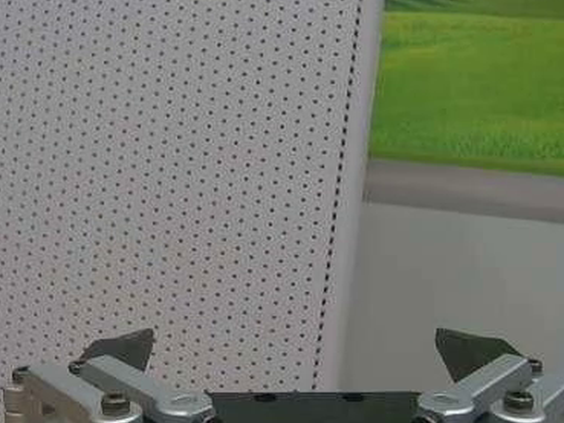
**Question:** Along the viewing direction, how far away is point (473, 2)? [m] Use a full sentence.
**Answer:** Along the camera's viewing axis, point (473, 2) is 1.13m out.

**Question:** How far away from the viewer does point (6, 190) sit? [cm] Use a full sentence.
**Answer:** Point (6, 190) sits 72cm from the camera.

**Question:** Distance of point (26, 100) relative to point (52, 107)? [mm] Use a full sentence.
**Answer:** The distance separating point (52, 107) and point (26, 100) is roughly 36mm.

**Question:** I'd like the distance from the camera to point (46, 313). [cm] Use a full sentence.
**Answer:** The camera sees point (46, 313) at a depth of 72cm.

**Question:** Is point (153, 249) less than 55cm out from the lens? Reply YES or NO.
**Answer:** NO

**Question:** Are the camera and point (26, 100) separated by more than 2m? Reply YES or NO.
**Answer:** NO

